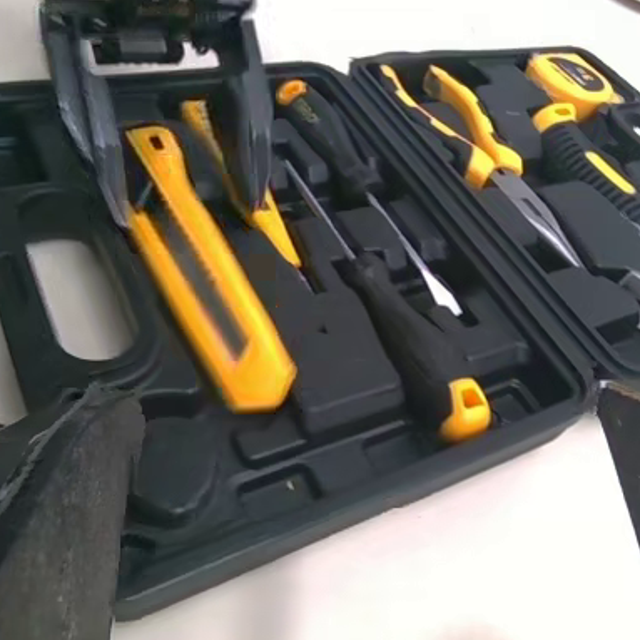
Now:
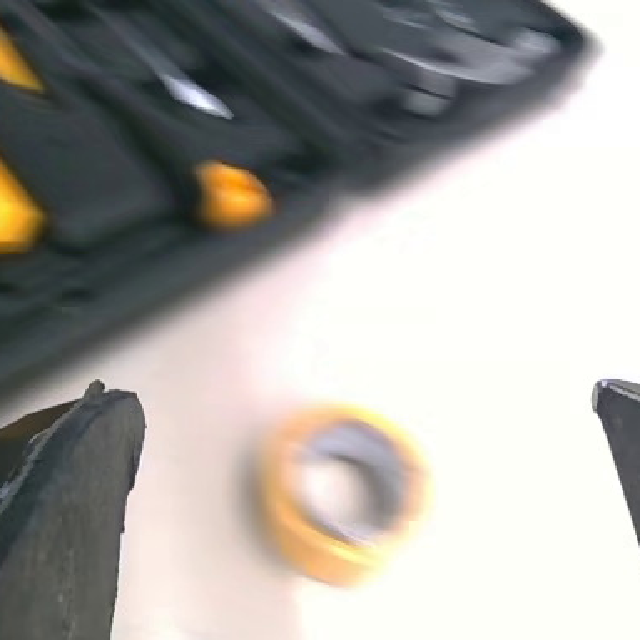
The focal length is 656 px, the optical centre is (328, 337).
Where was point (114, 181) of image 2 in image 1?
[357, 368]
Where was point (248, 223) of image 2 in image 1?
[468, 434]
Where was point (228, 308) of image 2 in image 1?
[436, 512]
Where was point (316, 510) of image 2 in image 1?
out of view
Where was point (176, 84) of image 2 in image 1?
[422, 279]
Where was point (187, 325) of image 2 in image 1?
[396, 522]
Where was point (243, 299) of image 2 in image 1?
[451, 506]
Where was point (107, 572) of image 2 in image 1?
on the gripper
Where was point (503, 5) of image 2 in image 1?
out of view
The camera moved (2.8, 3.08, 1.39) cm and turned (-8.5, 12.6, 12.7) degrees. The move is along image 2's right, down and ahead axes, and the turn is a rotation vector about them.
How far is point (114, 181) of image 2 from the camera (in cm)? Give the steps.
In image 1: (357, 368)
Lens distortion: small
Corrected for the turn = (357, 368) rotated by (8.5, -12.6, -12.7) degrees = (208, 280)
Disparity in y = 280 - 181 = 99 px
Pixels from centre = 280 - 337 = -57 px
Depth = (focal length * move down - pixels from centre * move ahead) / disparity = (656 * 3.08 - (-57) * 1.39) / 99 = (2020.48 - (-79.23)) / 99 = 2099.71 / 99 = 21.2 cm
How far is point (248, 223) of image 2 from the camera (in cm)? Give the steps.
In image 1: (468, 434)
Lens distortion: small
Corrected for the turn = (468, 434) rotated by (8.5, -12.6, -12.7) degrees = (329, 319)
Disparity in y = 319 - 223 = 96 px
Pixels from centre = 319 - 337 = -18 px
Depth = (focal length * move down - pixels from centre * move ahead) / disparity = (656 * 3.08 - (-18) * 1.39) / 96 = (2020.48 - (-25.02)) / 96 = 2045.5 / 96 = 21.3 cm
